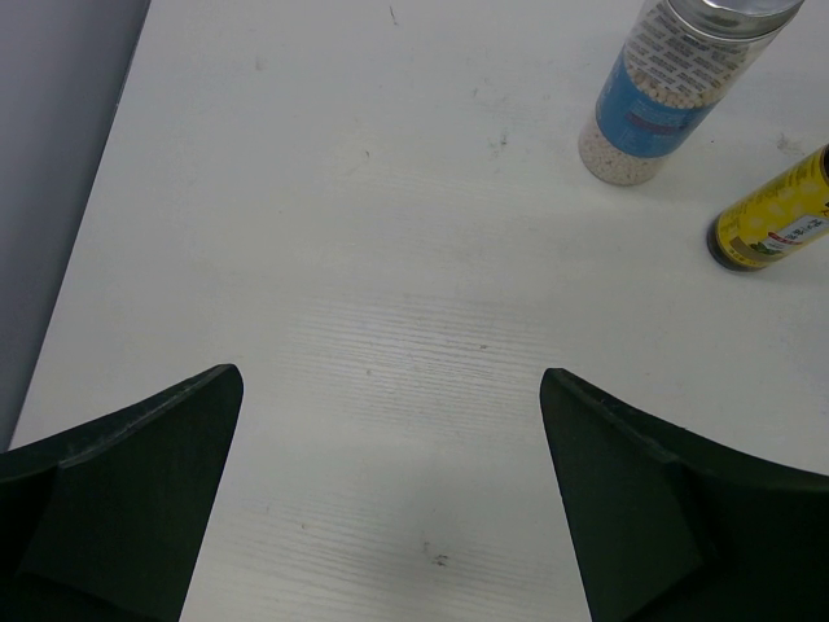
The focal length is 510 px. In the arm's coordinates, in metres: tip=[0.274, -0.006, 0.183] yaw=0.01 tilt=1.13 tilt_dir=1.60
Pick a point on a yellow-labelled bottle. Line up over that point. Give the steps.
Yellow-labelled bottle: pixel (784, 217)
Going straight down, the gripper lands at: (409, 414)
Offset right in the image ≈ 0.196 m
Offset up in the image ≈ 0.095 m
Image right, in the arm's axes = (cos(yaw), sin(yaw)) = (cos(0.01), sin(0.01)) = (1.000, 0.010)
Image up, in the arm's axes = (-sin(yaw), cos(yaw)) = (-0.010, 1.000)
Move = offset right · image right + offset up · image up = 0.196 · (1.000, 0.010) + 0.095 · (-0.010, 1.000) = (0.195, 0.097) m
Target = tip + move = (0.274, -0.006) + (0.195, 0.097) = (0.469, 0.091) m
Length of the move = √(0.195² + 0.097²) = 0.218 m
Lined up already (within 0.02 m)? 0.218 ≥ 0.02, so no
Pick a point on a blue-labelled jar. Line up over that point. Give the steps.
Blue-labelled jar: pixel (689, 48)
Going straight down, the gripper lands at: (409, 414)
Offset right in the image ≈ 0.129 m
Offset up in the image ≈ 0.150 m
Image right, in the arm's axes = (cos(yaw), sin(yaw)) = (cos(0.01), sin(0.01)) = (1.000, 0.010)
Image up, in the arm's axes = (-sin(yaw), cos(yaw)) = (-0.010, 1.000)
Move = offset right · image right + offset up · image up = 0.129 · (1.000, 0.010) + 0.150 · (-0.010, 1.000) = (0.128, 0.151) m
Target = tip + move = (0.274, -0.006) + (0.128, 0.151) = (0.402, 0.145) m
Length of the move = √(0.128² + 0.151²) = 0.198 m
Lined up already (within 0.02 m)? 0.198 ≥ 0.02, so no
